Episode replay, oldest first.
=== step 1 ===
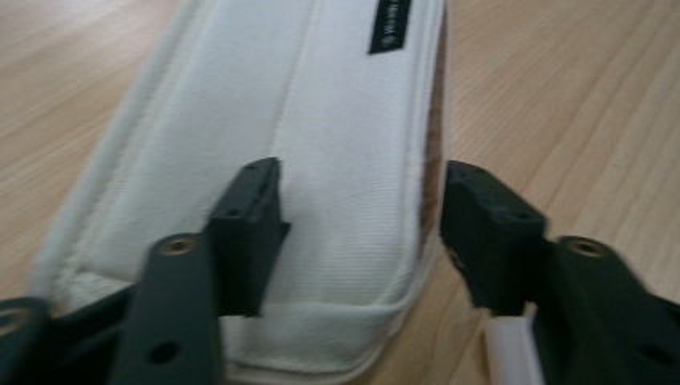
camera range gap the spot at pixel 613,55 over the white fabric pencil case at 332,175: 6.2 cm
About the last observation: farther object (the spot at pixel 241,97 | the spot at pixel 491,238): The spot at pixel 241,97
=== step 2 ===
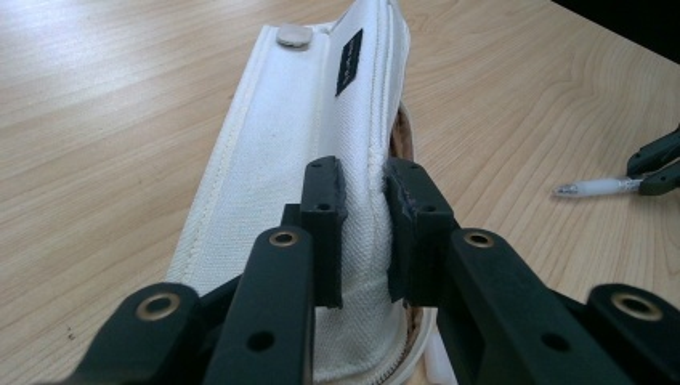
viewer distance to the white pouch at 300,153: 20.6 cm
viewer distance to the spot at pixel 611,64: 39.3 cm
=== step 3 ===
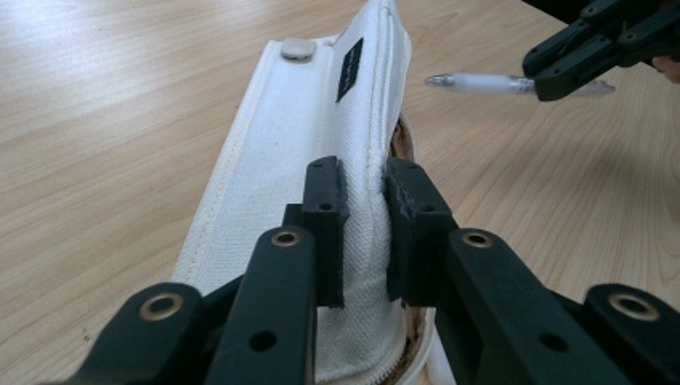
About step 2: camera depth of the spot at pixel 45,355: 13.4 cm
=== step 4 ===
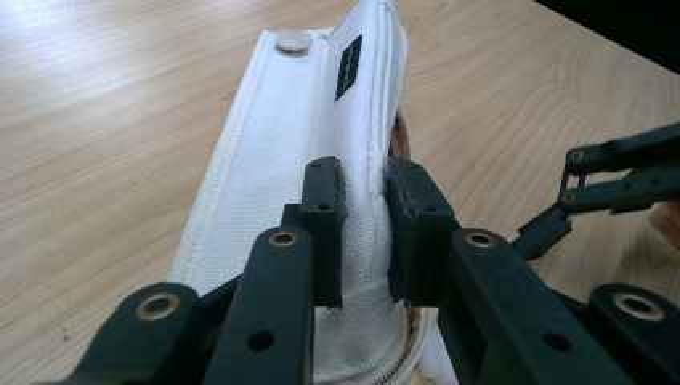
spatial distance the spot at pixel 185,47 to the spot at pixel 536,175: 28.6 cm
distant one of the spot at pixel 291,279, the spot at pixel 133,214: The spot at pixel 133,214
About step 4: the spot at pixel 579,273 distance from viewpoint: 21.6 cm
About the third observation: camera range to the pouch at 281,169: 20.3 cm
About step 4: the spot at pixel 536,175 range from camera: 26.4 cm
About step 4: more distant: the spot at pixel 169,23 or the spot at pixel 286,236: The spot at pixel 169,23
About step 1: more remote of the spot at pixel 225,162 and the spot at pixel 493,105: The spot at pixel 493,105
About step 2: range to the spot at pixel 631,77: 38.4 cm
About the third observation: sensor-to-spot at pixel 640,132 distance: 33.6 cm
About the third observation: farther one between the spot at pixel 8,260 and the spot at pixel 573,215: The spot at pixel 573,215
